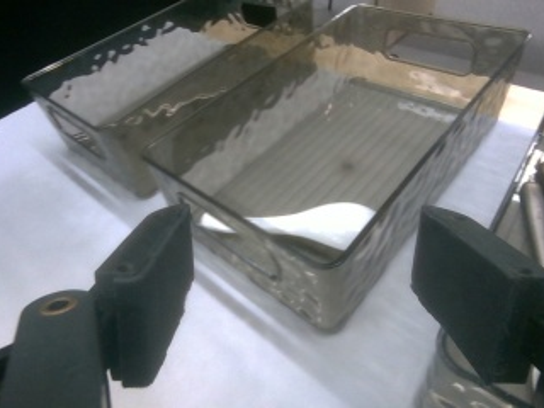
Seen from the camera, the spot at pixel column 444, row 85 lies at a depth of 346mm.
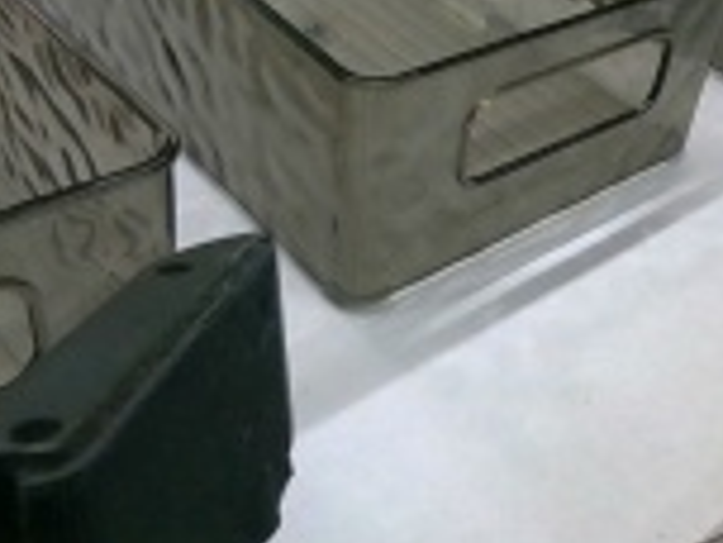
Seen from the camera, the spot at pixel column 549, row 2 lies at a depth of 394mm.
